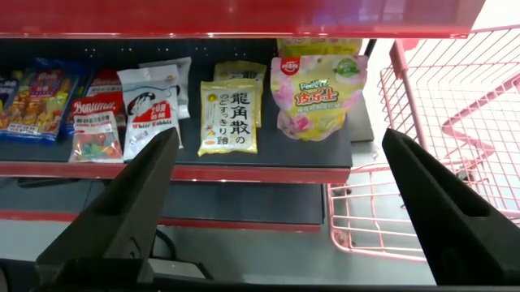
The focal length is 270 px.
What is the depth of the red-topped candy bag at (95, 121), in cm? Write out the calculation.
True span ≈ 16.0 cm
Opposite edges: (95, 95), (95, 161)
Apparent span = 161 - 95 = 66 px
Depth = focal length × true span / apparent span = 270 × 16.0 / 66 = 65.5 cm
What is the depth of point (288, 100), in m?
0.51
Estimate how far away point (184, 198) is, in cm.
96.9
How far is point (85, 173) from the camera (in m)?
0.62
